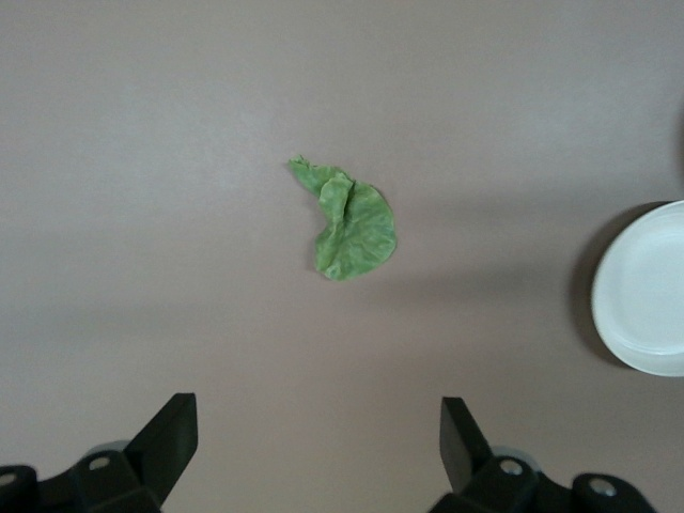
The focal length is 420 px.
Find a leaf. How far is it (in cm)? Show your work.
Pixel: (357, 241)
Endpoints: (335, 166), (362, 272)
Size in the image = √((362 - 335)² + (272 - 166)²) = 109 px
Actual size ≈ 11.8 cm
Depth = focal length × actual size / size in the image = 420 × 11.8 / 109 = 45.5 cm
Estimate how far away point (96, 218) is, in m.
0.45
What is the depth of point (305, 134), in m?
0.43
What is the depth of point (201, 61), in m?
0.42
